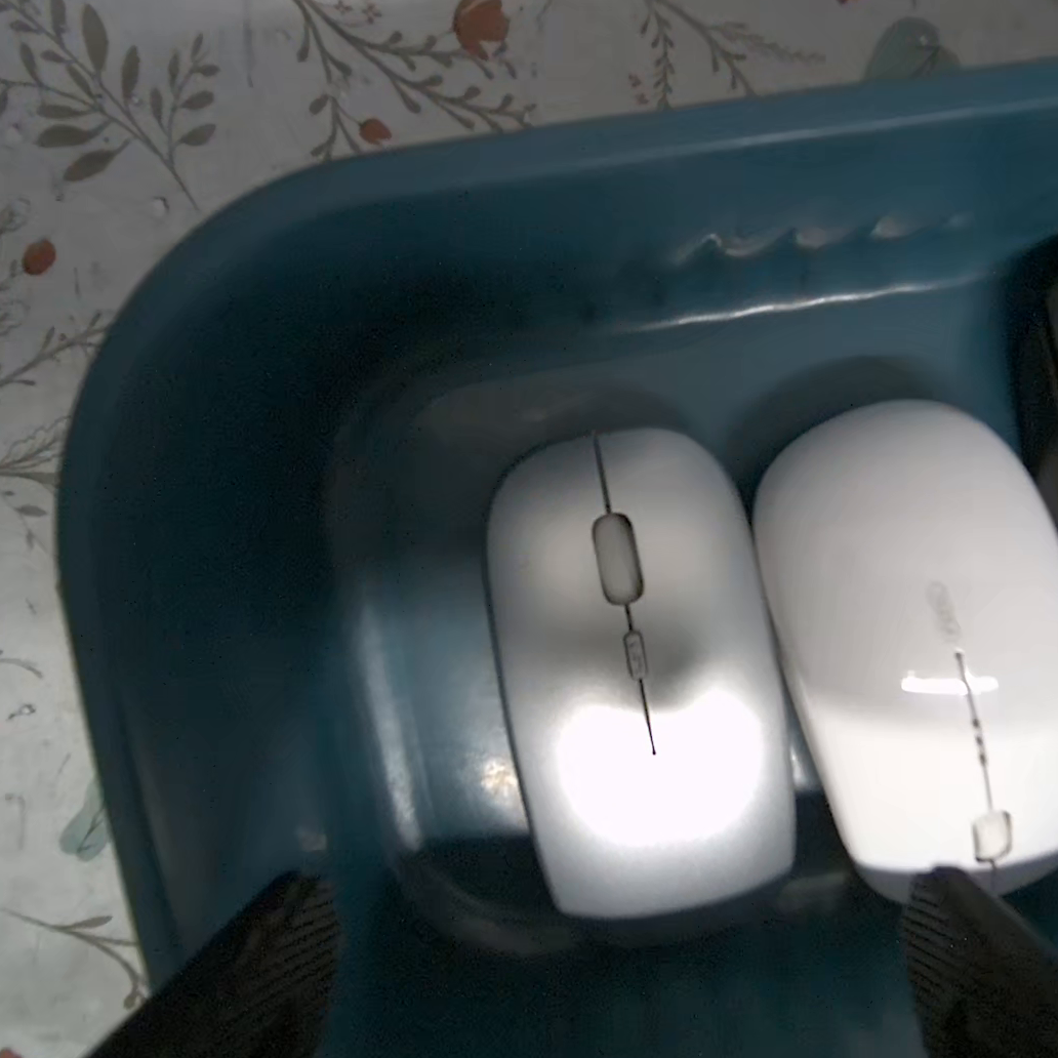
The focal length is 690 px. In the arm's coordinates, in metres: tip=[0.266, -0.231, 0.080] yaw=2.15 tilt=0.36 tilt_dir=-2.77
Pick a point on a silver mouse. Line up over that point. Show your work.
Silver mouse: pixel (636, 644)
Going straight down, the gripper lands at: (593, 758)
Offset right in the image ~ 0.009 m
Offset up in the image ~ 0.021 m
Image right, in the arm's axes = (cos(yaw), sin(yaw)) = (cos(2.15), sin(2.15)) = (-0.547, 0.837)
Image up, in the arm's axes = (-sin(yaw), cos(yaw)) = (-0.837, -0.547)
Move = offset right * image right + offset up * image up = 0.009 * (-0.547, 0.837) + 0.021 * (-0.837, -0.547) = (-0.022, -0.004) m
Target = tip + move = (0.266, -0.231) + (-0.022, -0.004) = (0.244, -0.235) m
Length of the move = sqrt((-0.022)**2 + (-0.004)**2) = 0.022 m
Already lined up (within 0.02 m)? 0.022 >= 0.02, so no
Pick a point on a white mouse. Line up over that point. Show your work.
White mouse: pixel (916, 567)
Going straight down, the gripper lands at: (593, 758)
Offset right in the image ~ 0.061 m
Offset up in the image ~ 0.035 m
Image right, in the arm's axes = (cos(yaw), sin(yaw)) = (cos(2.15), sin(2.15)) = (-0.547, 0.837)
Image up, in the arm's axes = (-sin(yaw), cos(yaw)) = (-0.837, -0.547)
Move = offset right * image right + offset up * image up = 0.061 * (-0.547, 0.837) + 0.035 * (-0.837, -0.547) = (-0.063, 0.032) m
Target = tip + move = (0.266, -0.231) + (-0.063, 0.032) = (0.203, -0.199) m
Length of the move = sqrt((-0.063)**2 + 0.032**2) = 0.071 m
Already lined up (within 0.02 m)? 0.071 >= 0.02, so no
